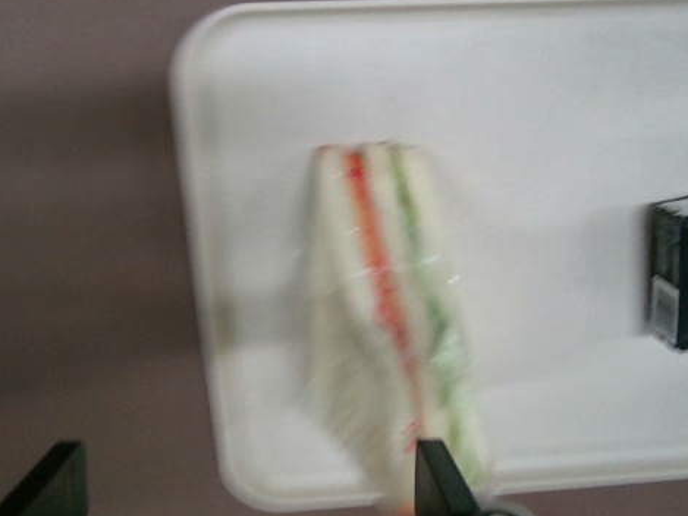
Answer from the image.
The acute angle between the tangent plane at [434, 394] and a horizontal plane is 29 deg.
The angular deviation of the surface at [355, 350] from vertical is 32 deg.
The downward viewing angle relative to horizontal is 68 deg.
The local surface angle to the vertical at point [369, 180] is 49 deg.
